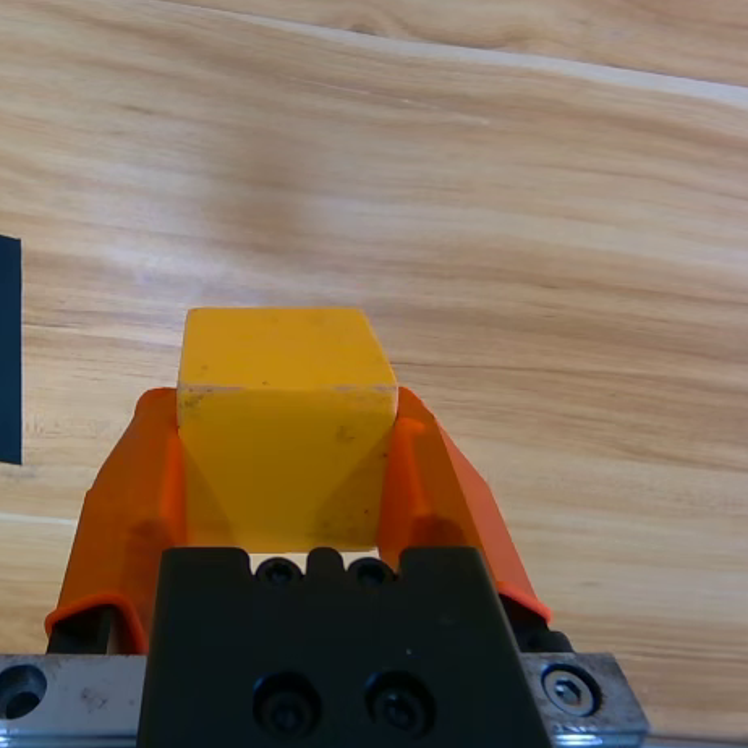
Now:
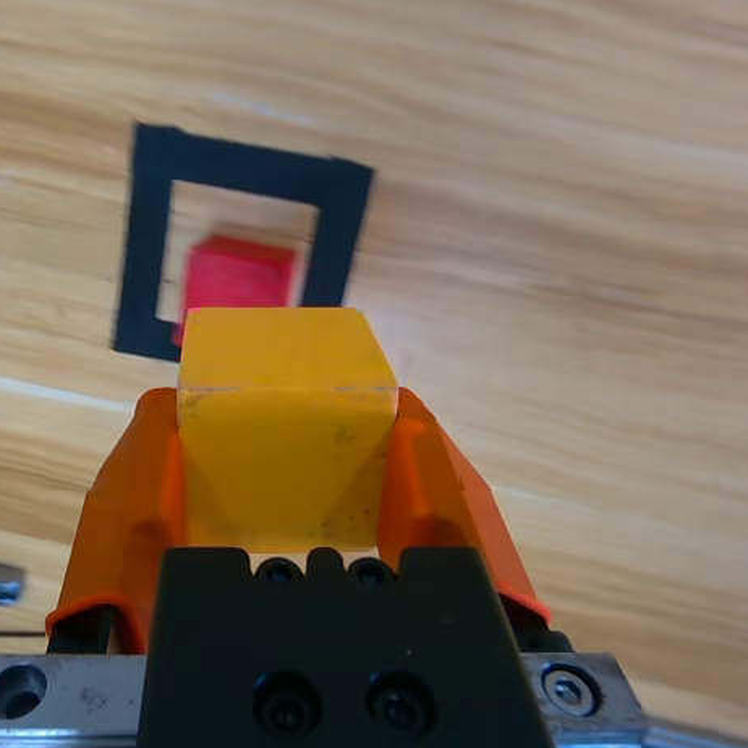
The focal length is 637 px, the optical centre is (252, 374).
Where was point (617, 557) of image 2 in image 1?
hidden
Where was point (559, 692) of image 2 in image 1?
on the gripper
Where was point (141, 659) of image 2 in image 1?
on the gripper
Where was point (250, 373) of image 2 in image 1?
moved
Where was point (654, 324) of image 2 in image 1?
hidden
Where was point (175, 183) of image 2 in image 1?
out of view
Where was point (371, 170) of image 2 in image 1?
[16, 242]
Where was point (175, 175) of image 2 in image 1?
out of view
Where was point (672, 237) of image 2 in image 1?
[330, 287]
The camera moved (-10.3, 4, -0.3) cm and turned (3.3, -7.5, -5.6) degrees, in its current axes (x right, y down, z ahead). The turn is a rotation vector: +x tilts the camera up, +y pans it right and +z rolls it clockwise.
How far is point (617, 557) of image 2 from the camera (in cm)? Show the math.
Same point in image 1: hidden, so can't triangulate
Depth ≈ 30.5 cm
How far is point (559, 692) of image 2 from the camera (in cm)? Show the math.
Same point in image 1: it moves with the camera, so can't triangulate
Depth ≈ 7.7 cm
